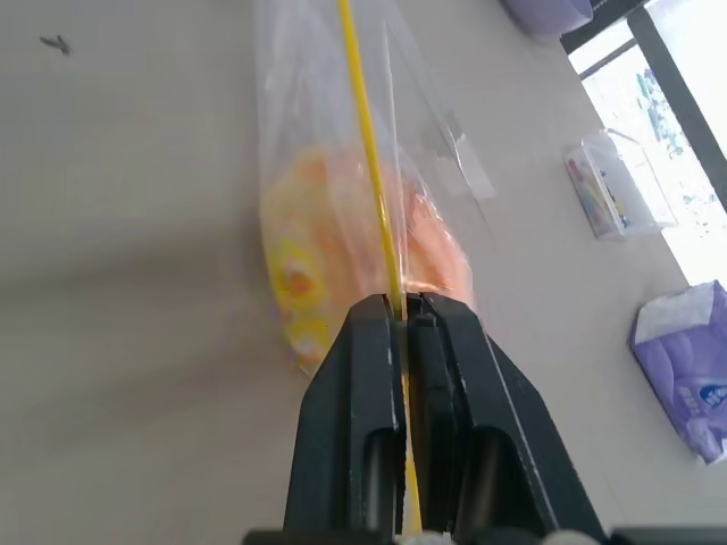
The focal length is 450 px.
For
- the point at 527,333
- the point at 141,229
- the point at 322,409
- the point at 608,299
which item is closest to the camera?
the point at 322,409

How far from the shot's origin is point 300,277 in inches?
5.35

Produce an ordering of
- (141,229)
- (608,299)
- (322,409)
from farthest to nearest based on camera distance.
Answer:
(608,299) > (141,229) > (322,409)

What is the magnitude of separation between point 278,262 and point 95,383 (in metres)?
0.06

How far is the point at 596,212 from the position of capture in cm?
41.0

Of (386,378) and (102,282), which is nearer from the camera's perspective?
(386,378)

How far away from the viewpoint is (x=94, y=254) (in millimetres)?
123

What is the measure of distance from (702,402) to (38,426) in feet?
1.37

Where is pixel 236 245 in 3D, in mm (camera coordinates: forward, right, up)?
(153, -41, 9)

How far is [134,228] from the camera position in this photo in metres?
0.13

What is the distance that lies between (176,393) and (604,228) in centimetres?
40.0

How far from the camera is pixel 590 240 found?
15.69 inches

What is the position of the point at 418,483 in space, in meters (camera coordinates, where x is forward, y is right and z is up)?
(0.072, 0.010, -0.034)

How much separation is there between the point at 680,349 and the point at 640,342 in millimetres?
27

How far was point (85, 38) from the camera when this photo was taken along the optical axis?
0.476 feet

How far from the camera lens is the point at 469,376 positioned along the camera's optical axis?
0.07 meters

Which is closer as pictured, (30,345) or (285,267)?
(30,345)

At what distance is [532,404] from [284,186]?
0.11m

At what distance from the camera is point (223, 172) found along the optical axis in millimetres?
160

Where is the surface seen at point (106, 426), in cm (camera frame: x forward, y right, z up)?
(10.9, -6.2, -3.8)

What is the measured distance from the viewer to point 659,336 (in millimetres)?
344

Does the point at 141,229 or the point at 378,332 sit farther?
the point at 141,229

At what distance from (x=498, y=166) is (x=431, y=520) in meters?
0.30
